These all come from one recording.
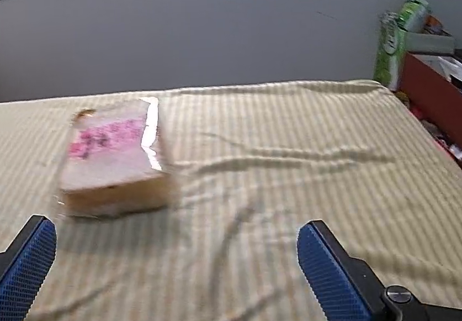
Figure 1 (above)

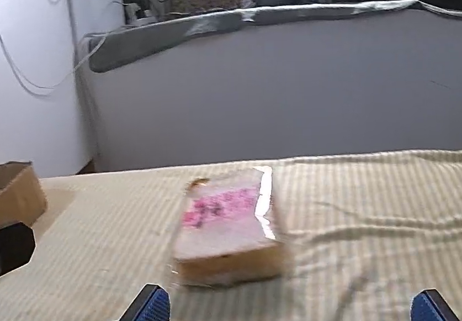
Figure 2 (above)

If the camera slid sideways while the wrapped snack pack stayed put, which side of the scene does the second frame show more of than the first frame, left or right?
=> left
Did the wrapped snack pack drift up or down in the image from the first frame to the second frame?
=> down
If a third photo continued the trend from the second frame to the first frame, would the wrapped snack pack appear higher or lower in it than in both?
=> higher
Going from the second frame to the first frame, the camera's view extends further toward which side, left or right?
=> right
